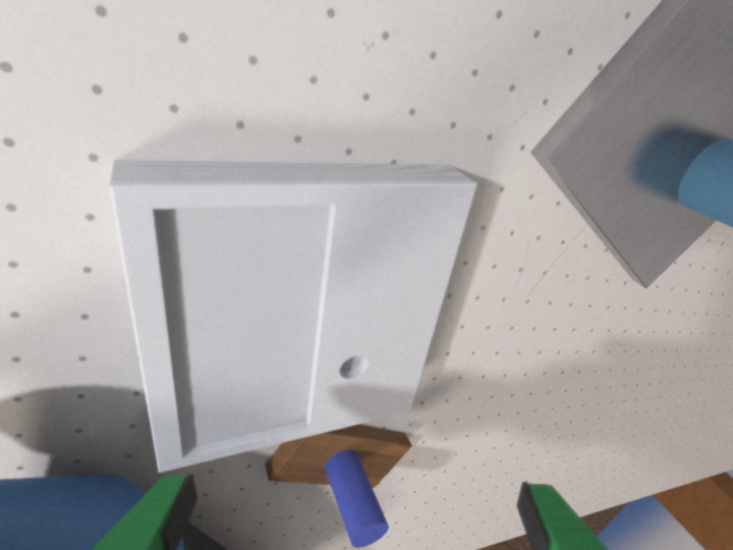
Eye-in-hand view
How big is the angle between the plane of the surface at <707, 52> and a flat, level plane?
0°
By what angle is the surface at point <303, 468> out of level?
0°
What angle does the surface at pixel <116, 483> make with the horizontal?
57°
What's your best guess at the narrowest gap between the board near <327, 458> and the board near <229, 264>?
0.8 cm
